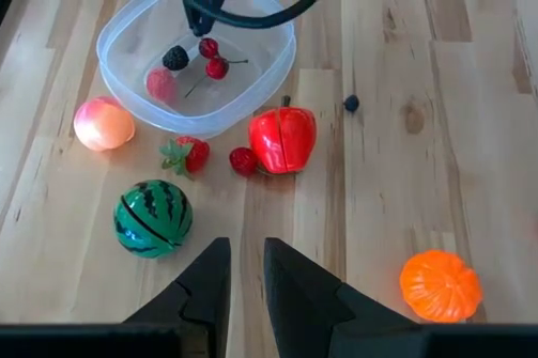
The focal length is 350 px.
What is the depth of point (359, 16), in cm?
38.0
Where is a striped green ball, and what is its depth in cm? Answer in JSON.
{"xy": [153, 209], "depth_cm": 25.2}
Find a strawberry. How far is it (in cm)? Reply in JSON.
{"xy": [187, 150], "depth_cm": 30.4}
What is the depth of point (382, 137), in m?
0.322
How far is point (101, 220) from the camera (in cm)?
31.4
